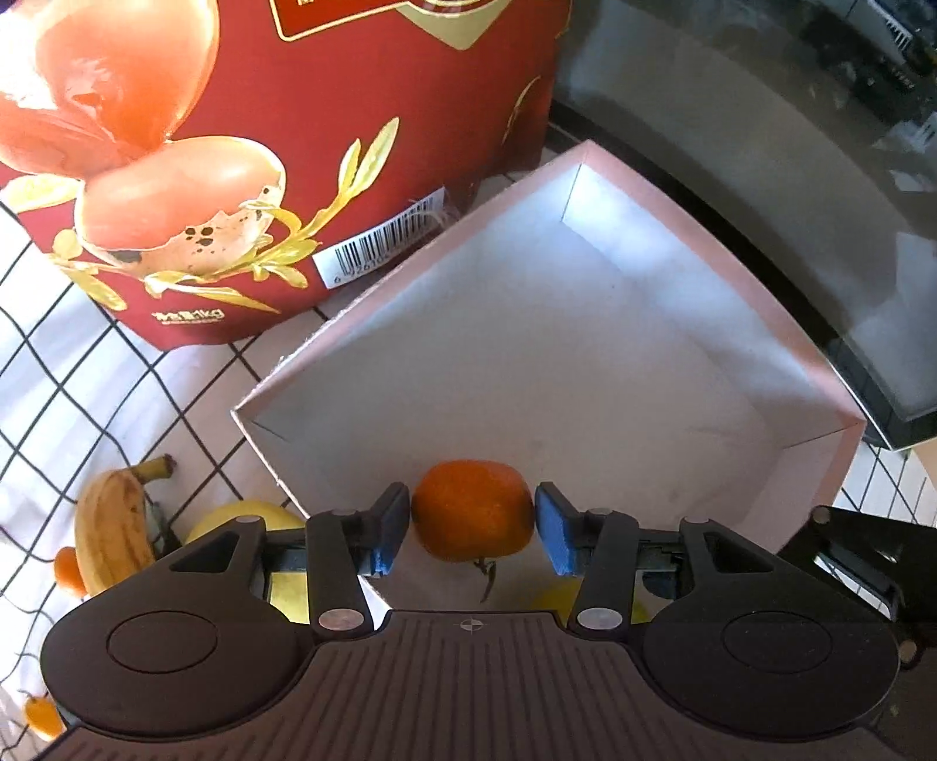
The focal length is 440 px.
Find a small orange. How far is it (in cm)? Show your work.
Pixel: (473, 508)
Opposite edges: (466, 460), (479, 559)
Size in pixels = sqrt((479 - 466)^2 + (559 - 460)^2) = 100 px
Physical size: about 3.2 cm
Distance from the camera = focal length * physical size / size in pixels = 440 * 3.2 / 100 = 14.1 cm
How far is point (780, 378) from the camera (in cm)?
18.3
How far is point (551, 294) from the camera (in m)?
0.226
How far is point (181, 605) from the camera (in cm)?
5.4
